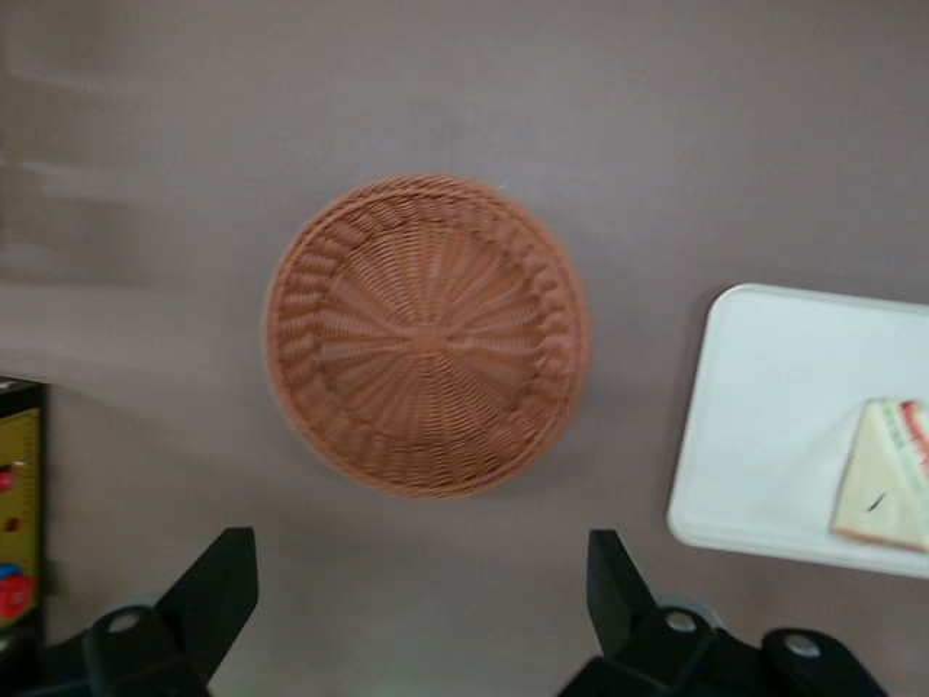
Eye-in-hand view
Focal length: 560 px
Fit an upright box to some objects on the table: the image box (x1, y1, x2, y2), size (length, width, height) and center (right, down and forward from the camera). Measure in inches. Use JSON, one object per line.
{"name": "brown wicker basket", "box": [266, 176, 589, 498], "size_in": [11.1, 11.0, 2.3], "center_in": [-1.4, -0.3, 20.8]}

